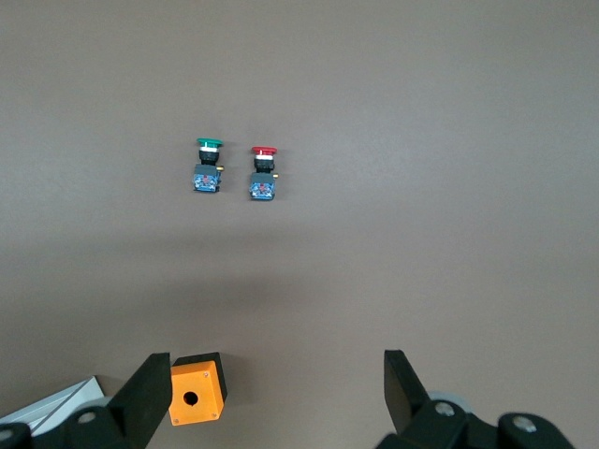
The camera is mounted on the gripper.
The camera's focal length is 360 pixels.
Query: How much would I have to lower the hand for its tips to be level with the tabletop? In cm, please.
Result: Roughly 40.9 cm
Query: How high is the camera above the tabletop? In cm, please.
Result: Roughly 56.5 cm
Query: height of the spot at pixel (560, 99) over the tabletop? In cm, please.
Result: Roughly 0.0 cm
